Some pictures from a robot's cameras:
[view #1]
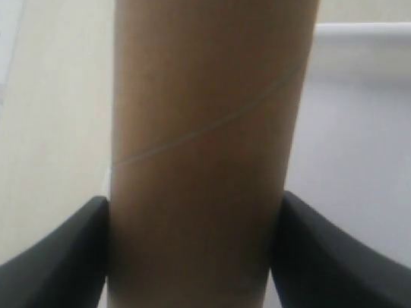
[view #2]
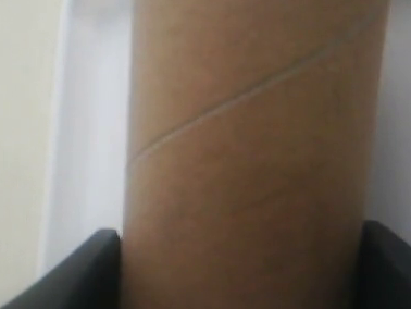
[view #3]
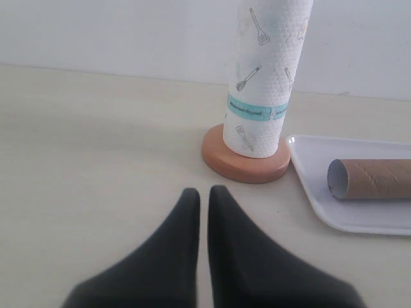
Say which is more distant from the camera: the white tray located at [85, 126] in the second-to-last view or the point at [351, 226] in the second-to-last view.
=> The white tray located at [85, 126] in the second-to-last view
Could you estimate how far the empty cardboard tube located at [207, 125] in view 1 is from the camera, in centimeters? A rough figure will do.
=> 8 cm
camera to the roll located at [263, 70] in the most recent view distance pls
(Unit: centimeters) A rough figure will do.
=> 34 cm
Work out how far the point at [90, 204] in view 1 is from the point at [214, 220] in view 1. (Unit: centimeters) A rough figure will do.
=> 4 cm
